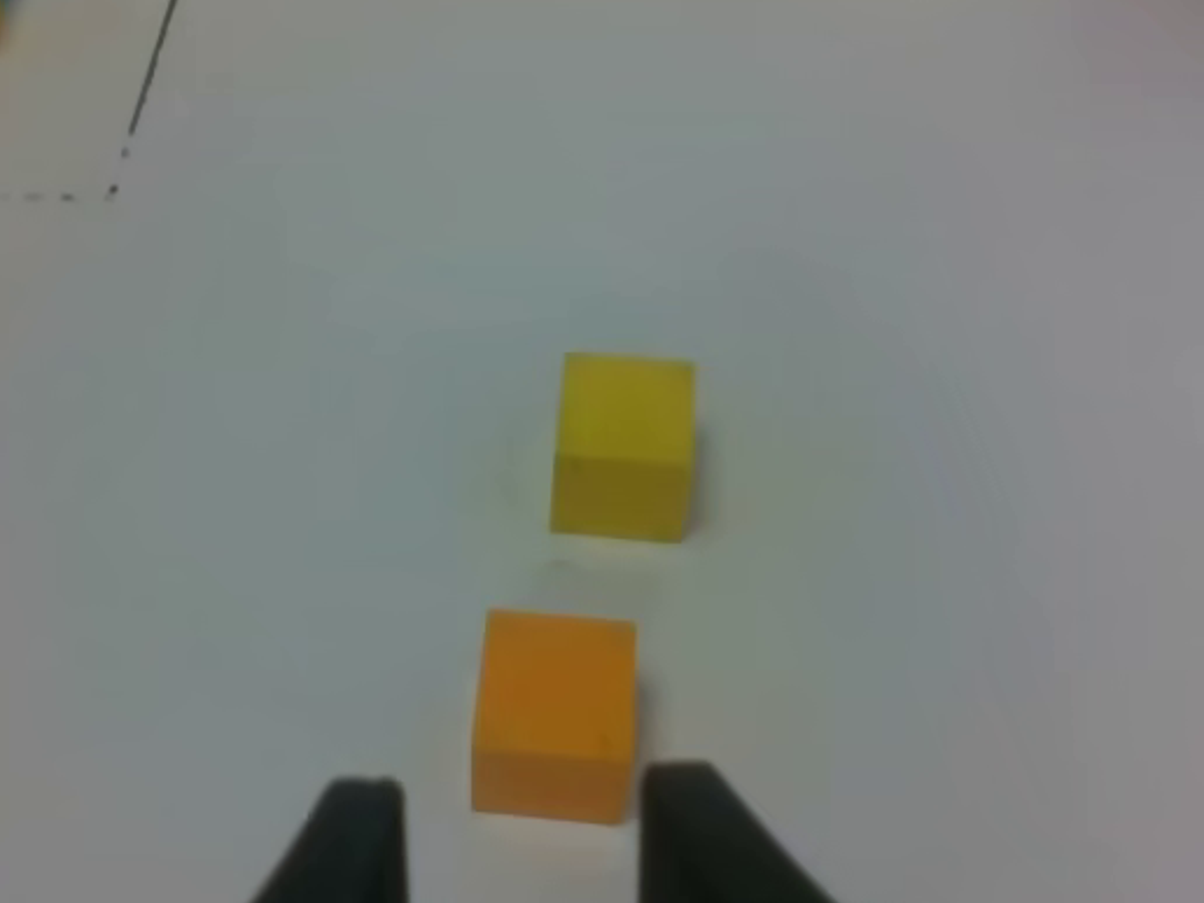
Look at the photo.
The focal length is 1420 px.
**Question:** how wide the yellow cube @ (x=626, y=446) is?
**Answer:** 1.6 inches

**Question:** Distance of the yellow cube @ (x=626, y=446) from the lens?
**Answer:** 16.3 inches

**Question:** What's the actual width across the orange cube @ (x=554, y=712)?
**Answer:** 1.6 inches

